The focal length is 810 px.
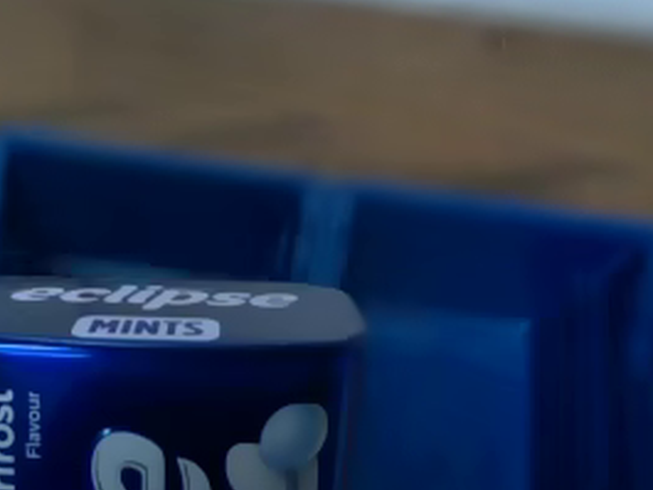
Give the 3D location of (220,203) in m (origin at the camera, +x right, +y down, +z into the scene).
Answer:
(-0.033, -0.013, 0.246)

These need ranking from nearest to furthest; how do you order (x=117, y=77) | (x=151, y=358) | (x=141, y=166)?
(x=151, y=358) → (x=141, y=166) → (x=117, y=77)

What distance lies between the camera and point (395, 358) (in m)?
0.303

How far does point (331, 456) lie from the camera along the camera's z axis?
70 millimetres

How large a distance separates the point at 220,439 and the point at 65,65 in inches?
11.60

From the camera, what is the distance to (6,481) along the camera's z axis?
6.6 cm

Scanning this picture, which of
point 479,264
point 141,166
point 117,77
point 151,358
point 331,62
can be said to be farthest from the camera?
point 331,62

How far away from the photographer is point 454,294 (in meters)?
0.297

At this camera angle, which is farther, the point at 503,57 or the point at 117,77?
the point at 503,57

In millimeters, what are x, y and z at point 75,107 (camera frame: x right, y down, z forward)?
(-103, -57, 322)

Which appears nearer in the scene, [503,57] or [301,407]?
[301,407]

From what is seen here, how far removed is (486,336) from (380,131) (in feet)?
0.311

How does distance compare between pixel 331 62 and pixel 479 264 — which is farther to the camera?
pixel 331 62

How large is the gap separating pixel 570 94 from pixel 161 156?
21.0 cm

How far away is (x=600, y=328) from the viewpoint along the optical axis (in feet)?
0.871

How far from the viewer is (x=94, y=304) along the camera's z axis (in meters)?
0.074

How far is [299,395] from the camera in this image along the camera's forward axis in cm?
6.8

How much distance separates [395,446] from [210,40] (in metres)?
0.184

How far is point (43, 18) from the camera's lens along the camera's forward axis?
0.335 meters

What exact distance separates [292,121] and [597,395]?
15.7 cm

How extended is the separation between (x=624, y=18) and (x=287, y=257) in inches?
8.15

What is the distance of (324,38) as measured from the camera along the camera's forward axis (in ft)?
1.177

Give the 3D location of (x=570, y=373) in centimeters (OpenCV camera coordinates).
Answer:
(7.8, 4.2, 28.0)
